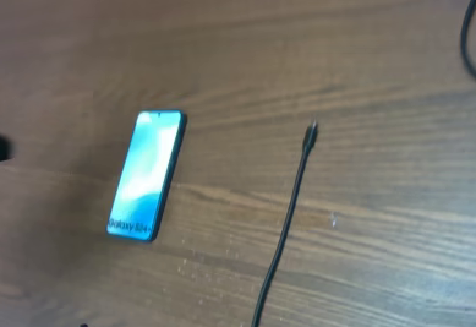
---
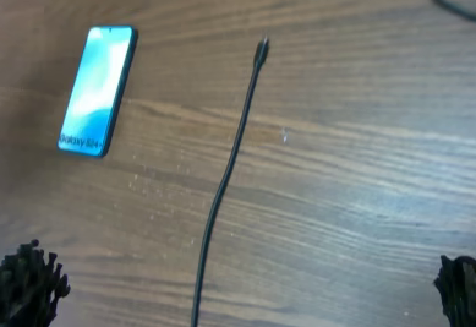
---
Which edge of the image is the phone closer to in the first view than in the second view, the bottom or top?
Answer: Bottom.
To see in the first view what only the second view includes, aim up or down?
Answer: Down.
